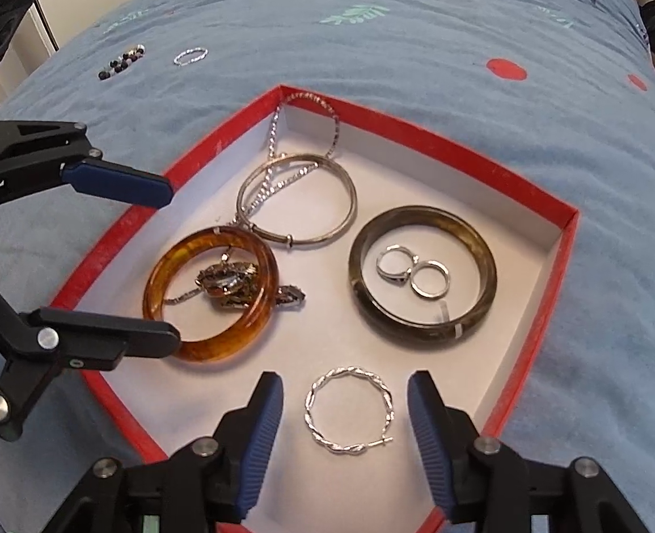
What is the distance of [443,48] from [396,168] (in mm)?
215

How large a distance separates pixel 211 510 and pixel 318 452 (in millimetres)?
83

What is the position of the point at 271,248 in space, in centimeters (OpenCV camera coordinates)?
(-3.1, -1.0, 18.9)

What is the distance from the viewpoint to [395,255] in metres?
0.18

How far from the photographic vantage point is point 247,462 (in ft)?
0.24

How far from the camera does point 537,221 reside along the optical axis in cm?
16.3

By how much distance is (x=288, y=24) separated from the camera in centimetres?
34.7

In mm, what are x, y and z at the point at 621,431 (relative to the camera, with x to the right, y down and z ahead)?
(148, 81, 113)

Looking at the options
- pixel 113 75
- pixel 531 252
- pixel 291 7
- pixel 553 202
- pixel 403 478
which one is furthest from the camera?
pixel 291 7

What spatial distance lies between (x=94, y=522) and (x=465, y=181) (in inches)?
8.32

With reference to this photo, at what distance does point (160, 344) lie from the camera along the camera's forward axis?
0.360ft

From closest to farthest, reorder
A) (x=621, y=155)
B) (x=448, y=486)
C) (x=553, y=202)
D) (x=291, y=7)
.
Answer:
(x=448, y=486)
(x=553, y=202)
(x=621, y=155)
(x=291, y=7)

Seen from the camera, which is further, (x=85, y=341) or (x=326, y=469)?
(x=326, y=469)

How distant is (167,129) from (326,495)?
0.911 ft

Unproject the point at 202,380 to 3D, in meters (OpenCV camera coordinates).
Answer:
(-0.061, 0.054, 0.155)

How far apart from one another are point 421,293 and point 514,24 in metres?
0.47

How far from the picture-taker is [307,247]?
188 mm

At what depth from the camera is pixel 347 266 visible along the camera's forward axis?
18.0 cm

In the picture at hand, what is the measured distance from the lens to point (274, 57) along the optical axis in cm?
30.0

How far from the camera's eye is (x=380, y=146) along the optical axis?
20.4cm

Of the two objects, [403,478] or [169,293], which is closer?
[403,478]

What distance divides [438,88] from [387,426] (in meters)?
0.26

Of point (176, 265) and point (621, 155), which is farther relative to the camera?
point (621, 155)
